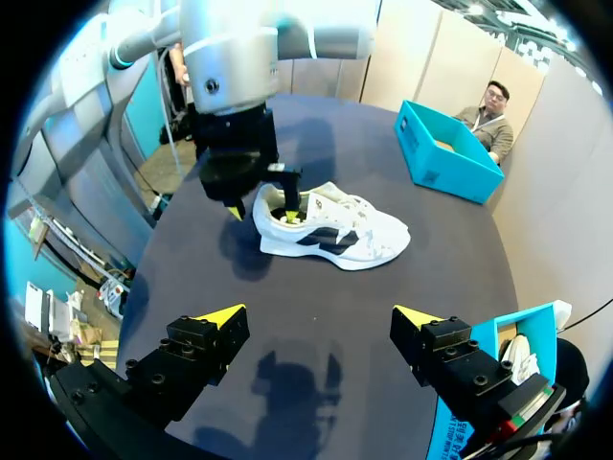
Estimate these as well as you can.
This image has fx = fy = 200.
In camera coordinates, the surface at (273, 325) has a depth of 0.299 m.
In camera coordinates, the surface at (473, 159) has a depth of 0.561 m.
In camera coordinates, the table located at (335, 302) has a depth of 0.331 m.
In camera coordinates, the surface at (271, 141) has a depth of 0.223 m.
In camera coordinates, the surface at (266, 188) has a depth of 0.301 m.
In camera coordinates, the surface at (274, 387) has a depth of 0.243 m.
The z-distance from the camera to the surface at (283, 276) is 0.347 m.
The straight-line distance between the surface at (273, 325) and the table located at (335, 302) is 0.112 m.
